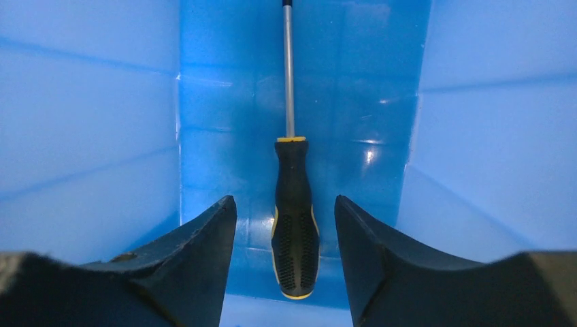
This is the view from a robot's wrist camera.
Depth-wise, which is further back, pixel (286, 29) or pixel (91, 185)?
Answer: Pixel (286, 29)
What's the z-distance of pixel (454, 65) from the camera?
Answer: 12.2 cm
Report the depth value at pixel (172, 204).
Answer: 16.3 cm
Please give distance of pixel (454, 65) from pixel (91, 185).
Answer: 14.8 cm
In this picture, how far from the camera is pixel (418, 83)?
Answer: 14.9 cm
